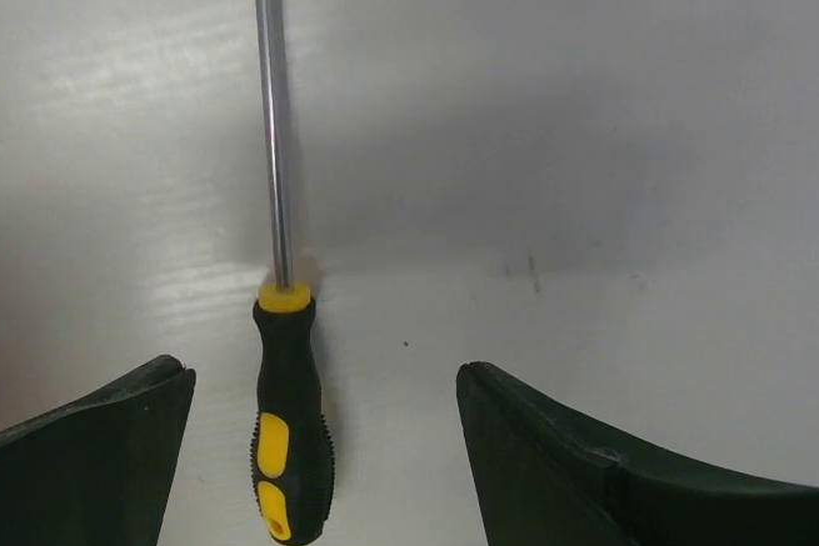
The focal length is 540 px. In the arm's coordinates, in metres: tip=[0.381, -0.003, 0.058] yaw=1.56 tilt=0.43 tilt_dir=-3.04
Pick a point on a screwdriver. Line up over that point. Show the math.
Screwdriver: at (294, 461)
Spot straight below the gripper: (331, 292)
Gap right in the picture ≈ -0.011 m
Gap up in the picture ≈ -0.053 m
Picture right, in the arm's axes = (cos(yaw), sin(yaw)) = (cos(1.56), sin(1.56)) = (0.011, 1.000)
Picture up, in the arm's axes = (-sin(yaw), cos(yaw)) = (-1.000, 0.011)
Move = gap right × picture right + gap up × picture up = -0.011 × (0.011, 1.000) + (-0.053) × (-1.000, 0.011) = (0.053, -0.012) m
Goal = tip + move = (0.381, -0.003) + (0.053, -0.012) = (0.434, -0.015) m
Length of the move = √(0.053² + (-0.012)²) = 0.054 m
Already lined up (within 0.02 m)? 0.054 ≥ 0.02, so no
